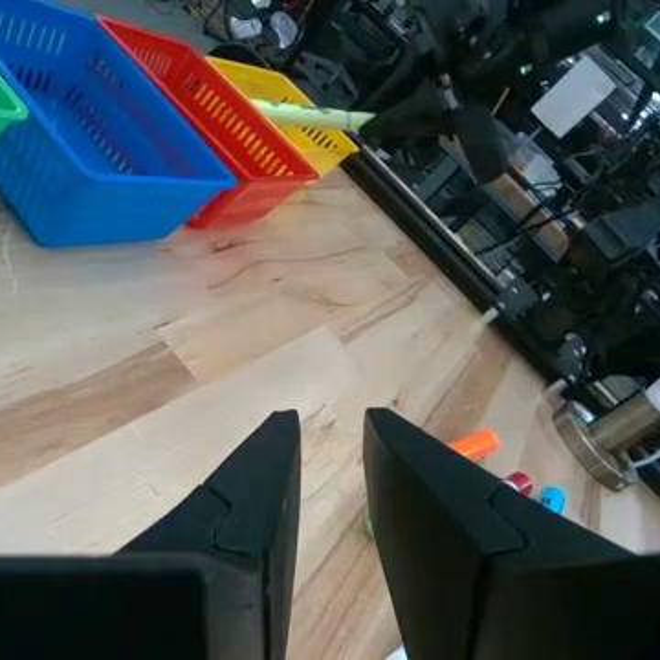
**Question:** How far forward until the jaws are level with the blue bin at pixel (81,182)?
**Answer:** about 0.160 meters

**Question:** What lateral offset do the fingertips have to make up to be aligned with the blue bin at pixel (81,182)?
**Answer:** 0.096 meters to the left

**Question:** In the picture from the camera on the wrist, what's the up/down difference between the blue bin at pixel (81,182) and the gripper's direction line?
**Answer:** 0.031 meters up

